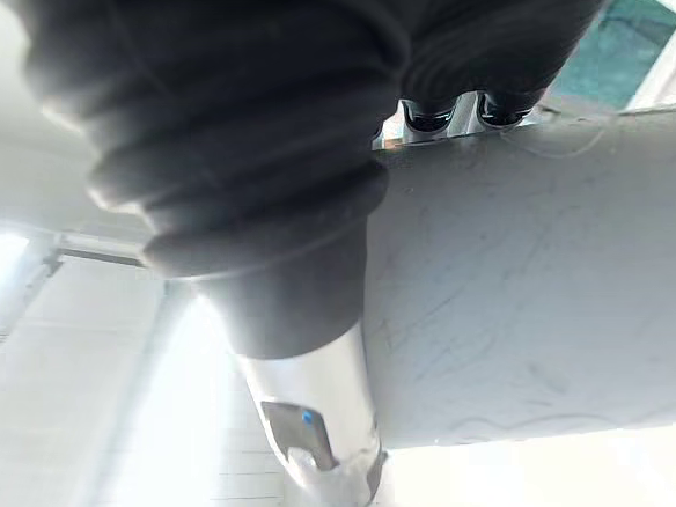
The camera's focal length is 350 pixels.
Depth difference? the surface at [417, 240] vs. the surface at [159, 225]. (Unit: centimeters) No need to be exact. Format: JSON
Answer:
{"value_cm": 3}
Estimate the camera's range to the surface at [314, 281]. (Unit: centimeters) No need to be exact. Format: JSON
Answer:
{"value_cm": 6}
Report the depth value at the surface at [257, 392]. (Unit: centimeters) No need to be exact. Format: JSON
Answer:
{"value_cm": 8}
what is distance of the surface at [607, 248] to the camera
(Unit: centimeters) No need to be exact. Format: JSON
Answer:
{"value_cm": 8}
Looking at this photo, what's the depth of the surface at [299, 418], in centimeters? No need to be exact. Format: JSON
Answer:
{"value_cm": 8}
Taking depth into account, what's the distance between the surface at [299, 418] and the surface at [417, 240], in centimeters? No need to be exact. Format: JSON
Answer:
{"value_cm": 5}
